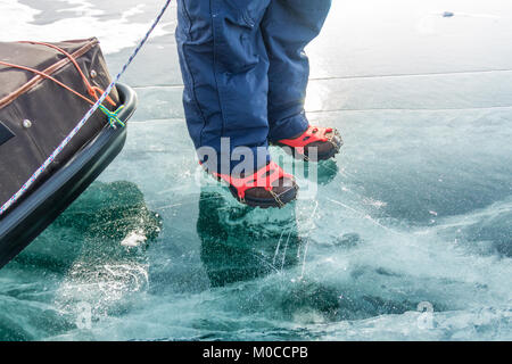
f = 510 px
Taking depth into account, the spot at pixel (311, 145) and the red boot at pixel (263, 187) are 1 foot apart.
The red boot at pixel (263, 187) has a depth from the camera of 5 feet.
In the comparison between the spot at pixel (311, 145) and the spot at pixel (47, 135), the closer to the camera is the spot at pixel (47, 135).
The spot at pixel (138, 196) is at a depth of 5 feet.
